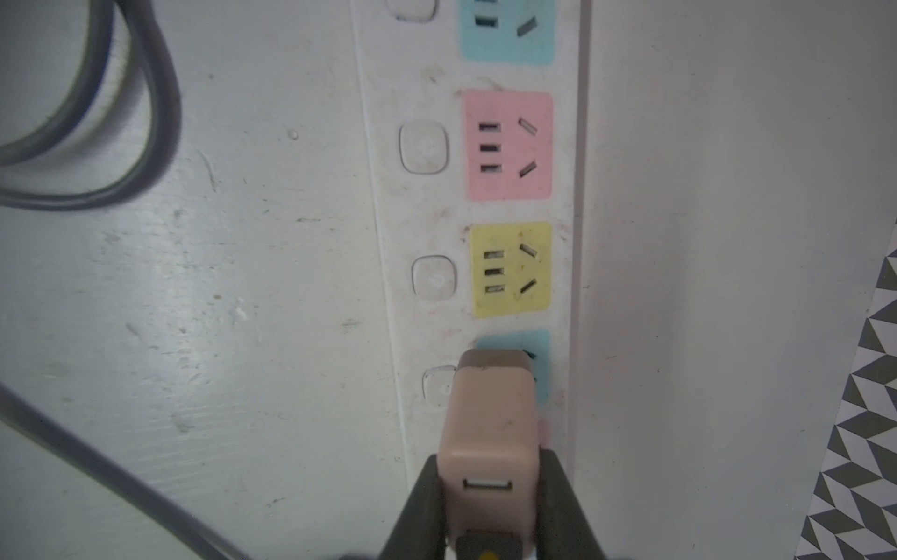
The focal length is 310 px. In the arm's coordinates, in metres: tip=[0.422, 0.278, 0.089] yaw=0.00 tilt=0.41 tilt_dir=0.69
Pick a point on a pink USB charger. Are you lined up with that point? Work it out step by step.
Pink USB charger: at (488, 412)
Spot straight below the gripper: (483, 471)
Gap right in the picture ≈ -0.001 m
Gap up in the picture ≈ 0.022 m
Picture right, in the arm's axes = (cos(yaw), sin(yaw)) = (cos(0.00), sin(0.00)) = (1.000, 0.000)
Picture up, in the arm's axes = (-sin(yaw), cos(yaw)) = (0.000, 1.000)
Move = gap right × picture right + gap up × picture up = -0.001 × (1.000, 0.000) + 0.022 × (0.000, 1.000) = (-0.001, 0.022) m
Target = tip + move = (0.422, 0.278) + (-0.001, 0.022) = (0.421, 0.300) m
Distance to move = √((-0.001)² + 0.022²) = 0.022 m
Lined up (within 0.02 m)? 0.022 ≥ 0.02, so no
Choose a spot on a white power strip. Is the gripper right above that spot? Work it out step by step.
White power strip: at (423, 243)
Spot straight below the gripper: (483, 471)
Gap right in the picture ≈ -0.008 m
Gap up in the picture ≈ 0.061 m
Picture right, in the arm's axes = (cos(yaw), sin(yaw)) = (cos(0.00), sin(0.00)) = (1.000, 0.000)
Picture up, in the arm's axes = (-sin(yaw), cos(yaw)) = (0.000, 1.000)
Move = gap right × picture right + gap up × picture up = -0.008 × (1.000, 0.000) + 0.061 × (0.000, 1.000) = (-0.008, 0.061) m
Target = tip + move = (0.422, 0.278) + (-0.008, 0.061) = (0.414, 0.339) m
Distance to move = √((-0.008)² + 0.061²) = 0.062 m
Lined up (within 0.02 m)? 0.062 ≥ 0.02, so no
